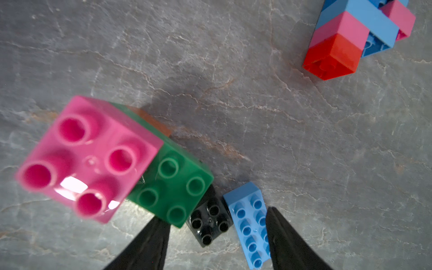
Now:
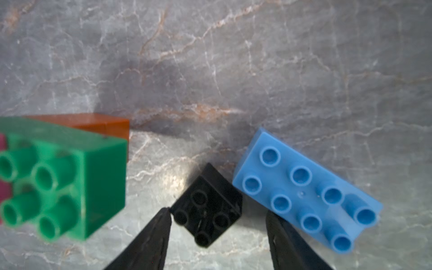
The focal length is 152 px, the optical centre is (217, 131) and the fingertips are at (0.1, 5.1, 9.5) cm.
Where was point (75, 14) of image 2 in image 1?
[166, 30]
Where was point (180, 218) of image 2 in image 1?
[196, 224]
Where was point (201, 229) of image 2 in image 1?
[209, 230]
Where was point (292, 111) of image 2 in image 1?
[273, 171]
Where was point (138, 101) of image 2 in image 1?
[186, 121]
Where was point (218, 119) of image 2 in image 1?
[235, 159]
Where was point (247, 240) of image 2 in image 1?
[219, 245]
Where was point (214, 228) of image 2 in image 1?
[216, 232]
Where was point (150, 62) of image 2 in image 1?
[209, 101]
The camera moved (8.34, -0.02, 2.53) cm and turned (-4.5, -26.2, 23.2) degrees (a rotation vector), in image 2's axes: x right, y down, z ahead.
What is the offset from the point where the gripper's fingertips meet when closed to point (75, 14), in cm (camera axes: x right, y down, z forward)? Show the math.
In image 1: (166, 30)
Lens distortion: small
Without the rotation = (166, 30) rotated by (4.5, 26.2, -23.2) degrees = (199, 37)
Parallax in x = 199 − 75 = 124 px
Pixels from centre = 199 − 217 = -18 px
Depth = (focal length × move right − pixels from centre × move ahead) / parallax = (152 × 8.34 − (-18) × 2.53) / 124 = (1267.68 − (-45.54)) / 124 = 1313.22 / 124 = 10.6 cm
Right of the camera ≈ -10.0 cm
Down from the camera ≈ -7.7 cm
From the fingertips = (right, down, depth) − fingertips = (-10.0, -7.7, 10.6) − (0.1, 5.1, 9.5) = (-10.1, -12.8, 1.1) cm
Is that point where the fingertips would close? no
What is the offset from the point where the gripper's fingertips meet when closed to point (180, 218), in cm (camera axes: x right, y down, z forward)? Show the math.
In image 1: (196, 224)
Lens distortion: small
Without the rotation = (196, 224) rotated by (4.5, 26.2, -23.2) degrees = (304, 203)
Parallax in x = 304 − 180 = 124 px
Pixels from centre = 304 − 217 = 87 px
Depth = (focal length × move right − pixels from centre × move ahead) / parallax = (152 × 8.34 − 87 × 2.53) / 124 = (1267.68 − 220.11) / 124 = 1047.57 / 124 = 8.4 cm
Right of the camera ≈ -2.1 cm
Down from the camera ≈ 4.6 cm
From the fingertips = (right, down, depth) − fingertips = (-2.1, 4.6, 8.4) − (0.1, 5.1, 9.5) = (-2.2, -0.5, -1.1) cm
Is that point where the fingertips would close? maybe
